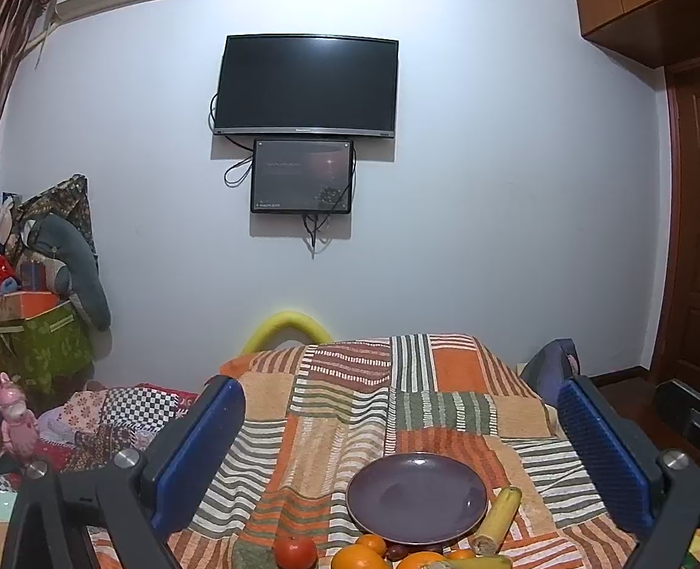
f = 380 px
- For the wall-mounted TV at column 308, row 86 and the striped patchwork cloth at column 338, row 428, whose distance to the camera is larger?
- The wall-mounted TV
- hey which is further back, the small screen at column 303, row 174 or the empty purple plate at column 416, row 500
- The small screen
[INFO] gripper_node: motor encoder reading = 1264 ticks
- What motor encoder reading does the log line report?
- The log reports a motor encoder reading of 1264 ticks.
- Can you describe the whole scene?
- A dark round plate sits on a patchwork cloth, with fruit gathered in front of it and blue-padded gripper fingers on either side. Behind it is a pale wall with screens mounted on it, and there is a pile of colorful belongings on the left.
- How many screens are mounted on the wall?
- There are two screens on the wall.
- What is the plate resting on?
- It is resting on a patchwork cloth with striped patches.
